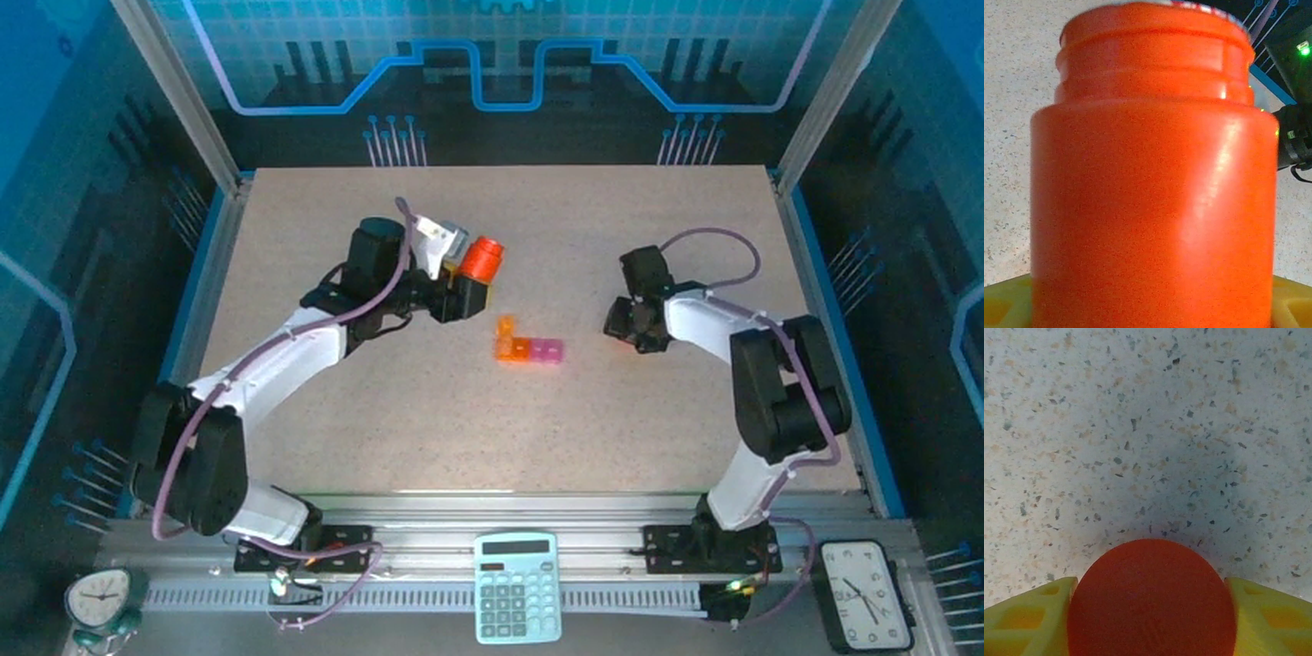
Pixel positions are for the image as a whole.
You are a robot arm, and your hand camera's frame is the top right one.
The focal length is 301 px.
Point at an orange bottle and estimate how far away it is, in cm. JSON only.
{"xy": [1151, 182], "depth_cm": 4.4}
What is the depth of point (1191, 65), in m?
0.048
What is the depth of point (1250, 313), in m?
0.051
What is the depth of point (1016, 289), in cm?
6.8
